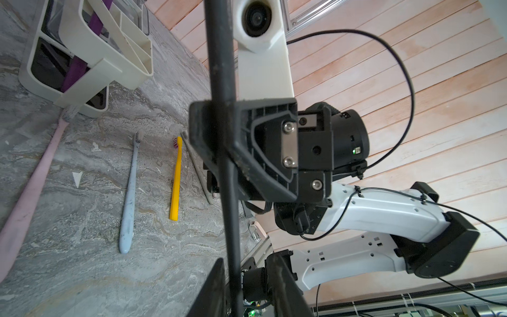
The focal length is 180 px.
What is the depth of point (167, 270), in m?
0.277
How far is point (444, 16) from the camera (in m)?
0.602
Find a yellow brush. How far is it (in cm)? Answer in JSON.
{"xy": [175, 200], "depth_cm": 32.9}
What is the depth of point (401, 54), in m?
0.636
